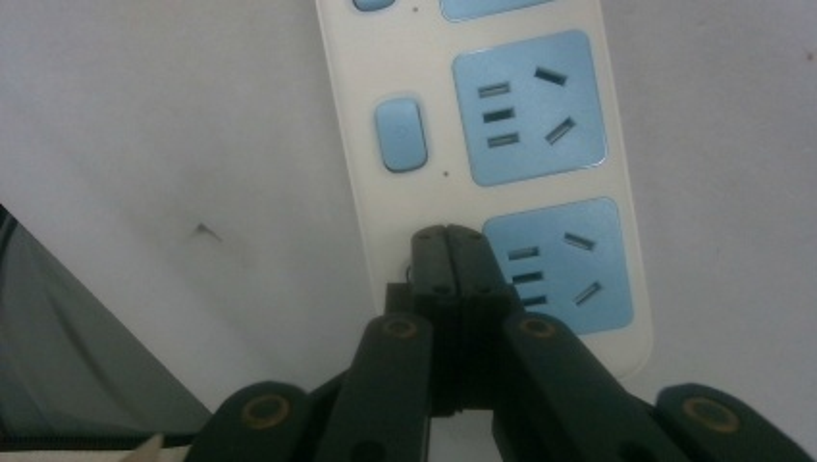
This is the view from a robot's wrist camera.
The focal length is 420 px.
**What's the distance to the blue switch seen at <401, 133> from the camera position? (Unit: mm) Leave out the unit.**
106

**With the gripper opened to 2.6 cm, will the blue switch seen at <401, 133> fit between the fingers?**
Yes

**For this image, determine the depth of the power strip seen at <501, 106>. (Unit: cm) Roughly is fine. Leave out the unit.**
10

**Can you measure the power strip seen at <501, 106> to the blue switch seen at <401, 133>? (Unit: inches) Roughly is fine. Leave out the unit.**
1

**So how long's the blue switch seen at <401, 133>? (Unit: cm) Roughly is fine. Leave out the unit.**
2

